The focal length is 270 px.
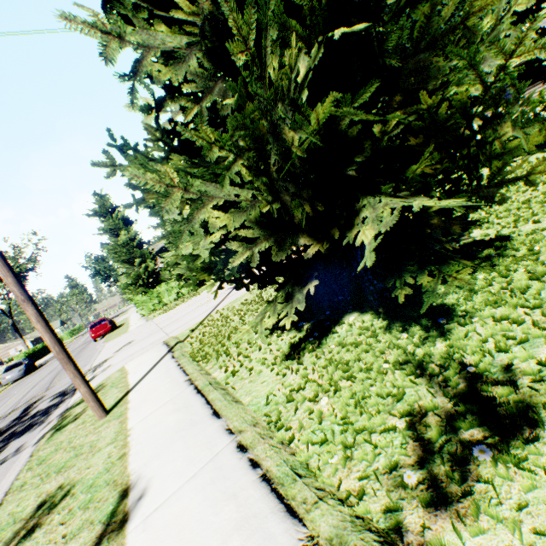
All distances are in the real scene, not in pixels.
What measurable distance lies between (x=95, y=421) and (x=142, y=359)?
3.15 meters

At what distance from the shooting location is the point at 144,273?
1038 inches

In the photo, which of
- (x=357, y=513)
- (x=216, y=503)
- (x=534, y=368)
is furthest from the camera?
(x=216, y=503)

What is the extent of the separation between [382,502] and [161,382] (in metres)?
5.04

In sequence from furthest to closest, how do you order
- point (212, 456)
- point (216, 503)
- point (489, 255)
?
point (489, 255), point (212, 456), point (216, 503)

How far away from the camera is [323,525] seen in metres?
1.73

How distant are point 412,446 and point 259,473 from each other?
128 cm

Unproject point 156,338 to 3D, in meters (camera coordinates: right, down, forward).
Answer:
(-4.87, 2.73, 11.42)

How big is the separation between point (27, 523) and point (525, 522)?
16.3 ft

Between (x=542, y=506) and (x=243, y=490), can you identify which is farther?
(x=243, y=490)

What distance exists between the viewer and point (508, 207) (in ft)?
18.5

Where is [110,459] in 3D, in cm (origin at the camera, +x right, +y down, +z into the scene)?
(-225, 258, 377)

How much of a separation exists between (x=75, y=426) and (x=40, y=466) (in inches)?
42.3

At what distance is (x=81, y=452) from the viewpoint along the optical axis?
14.5ft

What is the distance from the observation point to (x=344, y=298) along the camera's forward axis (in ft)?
18.2

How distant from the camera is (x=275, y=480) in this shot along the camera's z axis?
2.21 m

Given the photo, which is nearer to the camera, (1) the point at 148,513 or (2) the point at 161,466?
(1) the point at 148,513

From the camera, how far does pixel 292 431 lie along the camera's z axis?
109 inches

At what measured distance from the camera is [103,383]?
8062 mm

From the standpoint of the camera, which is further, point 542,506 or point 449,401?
point 449,401

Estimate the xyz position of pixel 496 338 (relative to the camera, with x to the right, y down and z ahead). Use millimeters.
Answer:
(2120, 618, 2584)

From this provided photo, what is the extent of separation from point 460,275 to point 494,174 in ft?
4.54

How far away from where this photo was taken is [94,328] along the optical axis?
942 inches
